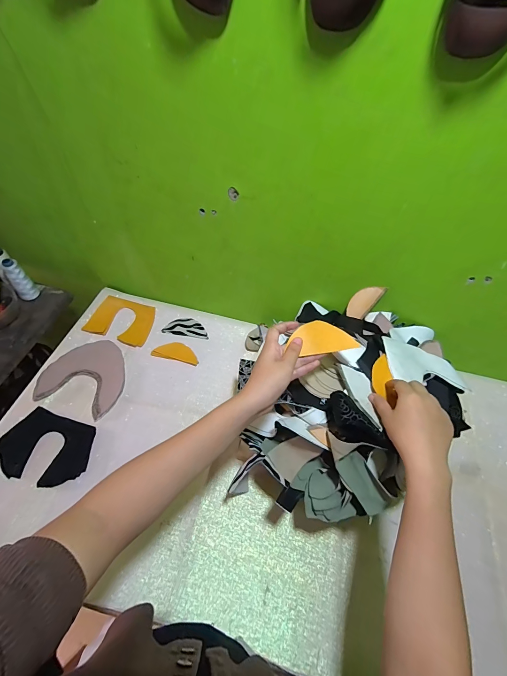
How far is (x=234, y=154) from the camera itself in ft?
1.605

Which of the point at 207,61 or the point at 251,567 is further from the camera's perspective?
the point at 251,567

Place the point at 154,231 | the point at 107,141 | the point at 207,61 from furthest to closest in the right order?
the point at 154,231, the point at 107,141, the point at 207,61

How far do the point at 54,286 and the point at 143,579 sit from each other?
2.464ft

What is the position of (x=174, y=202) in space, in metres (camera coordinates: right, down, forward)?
(-0.151, -0.260, 0.586)

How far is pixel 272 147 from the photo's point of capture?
0.471 m

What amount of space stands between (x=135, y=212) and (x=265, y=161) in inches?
11.47

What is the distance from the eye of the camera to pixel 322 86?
40.1 centimetres

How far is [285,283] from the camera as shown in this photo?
672mm

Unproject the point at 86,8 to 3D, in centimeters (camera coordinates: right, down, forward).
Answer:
(-21.4, -42.3, 39.1)

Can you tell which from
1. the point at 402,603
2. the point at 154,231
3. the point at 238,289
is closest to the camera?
the point at 402,603

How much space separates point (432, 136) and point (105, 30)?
1.506 ft

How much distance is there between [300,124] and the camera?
441mm

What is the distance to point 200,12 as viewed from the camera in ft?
1.189

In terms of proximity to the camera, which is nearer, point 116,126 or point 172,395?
point 116,126

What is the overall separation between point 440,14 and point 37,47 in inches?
20.51

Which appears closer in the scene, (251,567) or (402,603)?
(402,603)

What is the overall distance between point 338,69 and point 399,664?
639mm

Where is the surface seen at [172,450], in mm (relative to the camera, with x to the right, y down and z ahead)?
(-91, 125, 339)

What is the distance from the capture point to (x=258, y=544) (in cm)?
52.1

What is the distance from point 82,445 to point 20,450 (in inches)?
4.18

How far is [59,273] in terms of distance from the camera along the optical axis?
83.2cm

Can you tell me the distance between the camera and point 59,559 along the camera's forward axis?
0.242 meters
